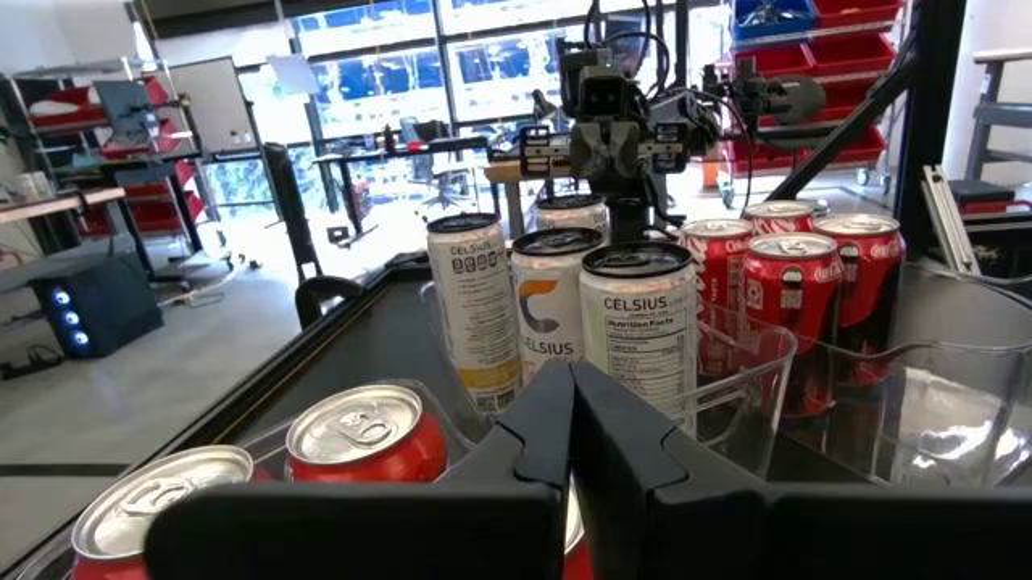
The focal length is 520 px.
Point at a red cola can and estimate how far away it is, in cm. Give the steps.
Pixel: (794, 265)
Edges: (792, 234), (792, 418)
Size in the image = 418 − 234 = 184 px
Real size ≈ 13.3 cm
Depth = focal length × real size ÷ size in the image = 520 × 13.3 ÷ 184 = 37.6 cm
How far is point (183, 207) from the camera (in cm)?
358.8
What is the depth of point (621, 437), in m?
0.070
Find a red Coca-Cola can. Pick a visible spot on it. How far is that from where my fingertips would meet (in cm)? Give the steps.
Where the fingertips would meet: pixel (569, 384), depth ≈ 11.0 cm
Red Coca-Cola can: pixel (366, 437), depth ≈ 23.0 cm
Ahead = object depth − fingertip depth = 23.0 − 11.0 = 12.0 cm
Right of the fingertips ≈ -7.8 cm
Down from the fingertips ≈ 4.5 cm
Total distance = √(ahead² + right² + down²) = √(12.0² + (-7.8)² + 4.5²) = 15.0 cm
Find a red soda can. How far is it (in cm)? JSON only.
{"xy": [776, 216], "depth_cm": 42.9}
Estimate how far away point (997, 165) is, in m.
2.348
